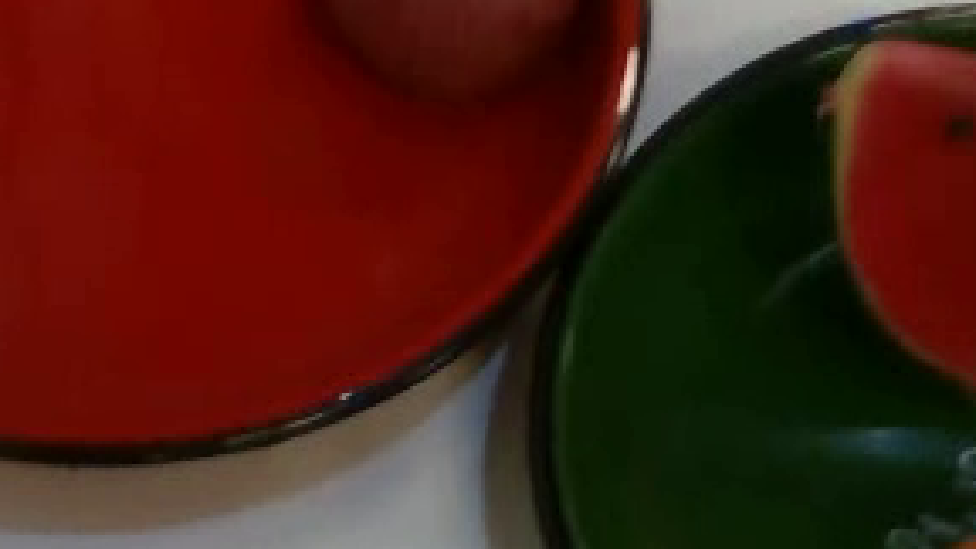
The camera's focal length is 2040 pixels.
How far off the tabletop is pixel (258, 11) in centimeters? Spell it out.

zero centimetres

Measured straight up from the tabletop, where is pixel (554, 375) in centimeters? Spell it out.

three centimetres

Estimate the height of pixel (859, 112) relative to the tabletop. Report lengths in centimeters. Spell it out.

eight centimetres

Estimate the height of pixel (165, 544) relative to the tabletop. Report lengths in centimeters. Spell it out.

zero centimetres

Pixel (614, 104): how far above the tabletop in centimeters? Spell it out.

four centimetres

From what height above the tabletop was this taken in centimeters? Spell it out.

forty-two centimetres

